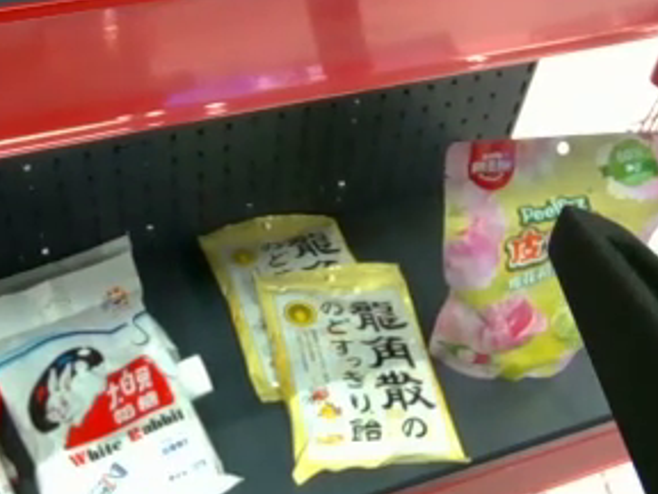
The picture puts point (124, 211) at a depth of 63.1 cm.
The Euclidean distance from point (124, 211) to point (453, 42) measures 44.4 cm.
Point (266, 266) appears at a camera distance of 65.2 cm.
